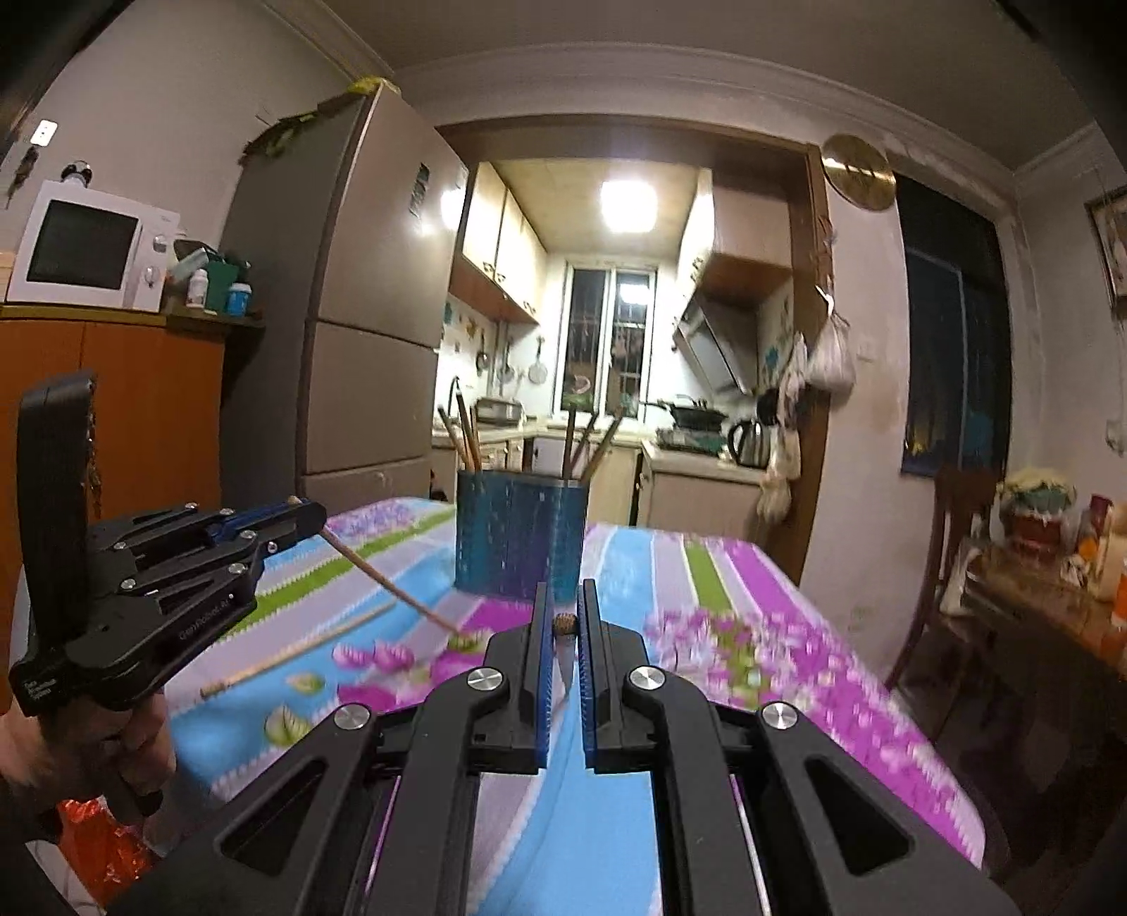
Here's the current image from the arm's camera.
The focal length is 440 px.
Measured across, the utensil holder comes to fourteen centimetres.
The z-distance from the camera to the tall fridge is eighty centimetres.
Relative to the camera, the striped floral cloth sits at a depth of forty-eight centimetres.
